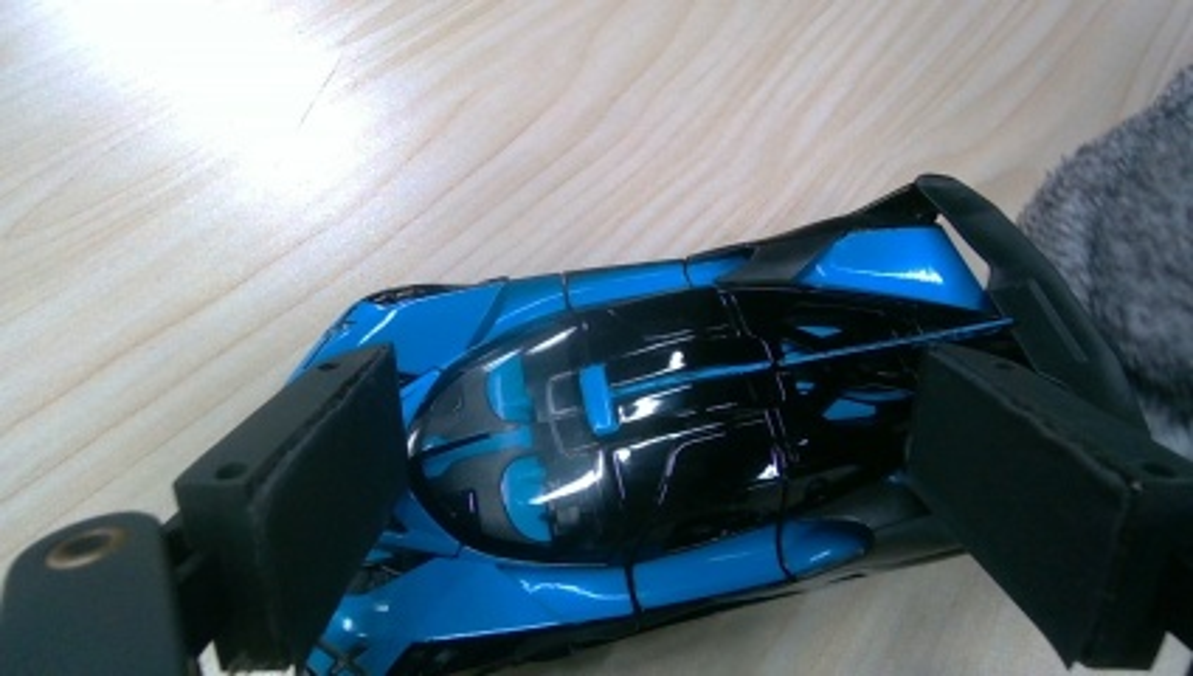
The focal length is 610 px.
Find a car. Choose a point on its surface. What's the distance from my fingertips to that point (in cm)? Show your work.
Where the fingertips would meet: pixel (648, 378), depth: about 11.4 cm
Car: pixel (656, 407), depth: about 9.4 cm
Ahead = object depth - fingertip depth = 9.4 - 11.4 = -2.0 cm
Right of the fingertips: about 0.0 cm
Down from the fingertips: about 0.3 cm
Straight-line distance = sqrt(ahead^2 + right^2 + down^2) = sqrt((-2.0)^2 + 0.0^2 + 0.3^2) = 2.0 cm
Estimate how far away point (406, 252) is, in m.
0.148
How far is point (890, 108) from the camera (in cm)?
18.2
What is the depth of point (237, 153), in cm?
16.2
